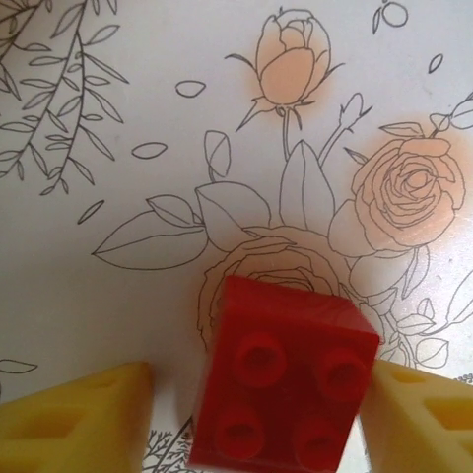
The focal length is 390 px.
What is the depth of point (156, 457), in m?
0.099
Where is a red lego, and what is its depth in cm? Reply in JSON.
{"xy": [294, 350], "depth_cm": 7.4}
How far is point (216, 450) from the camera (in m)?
0.081
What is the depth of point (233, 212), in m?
0.087
